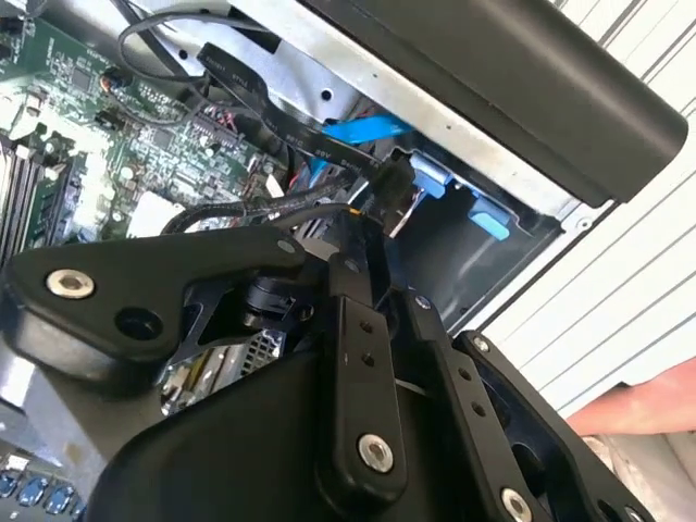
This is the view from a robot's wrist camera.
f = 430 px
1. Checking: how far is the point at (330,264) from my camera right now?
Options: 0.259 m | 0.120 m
0.120 m
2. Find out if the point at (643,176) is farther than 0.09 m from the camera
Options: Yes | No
Yes
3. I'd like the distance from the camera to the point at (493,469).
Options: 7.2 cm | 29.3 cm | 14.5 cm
7.2 cm
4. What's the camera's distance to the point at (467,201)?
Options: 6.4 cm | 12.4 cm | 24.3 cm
24.3 cm
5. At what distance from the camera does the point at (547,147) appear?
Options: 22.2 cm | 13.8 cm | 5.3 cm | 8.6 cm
13.8 cm
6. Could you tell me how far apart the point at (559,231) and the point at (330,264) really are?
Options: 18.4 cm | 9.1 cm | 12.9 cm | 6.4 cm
9.1 cm
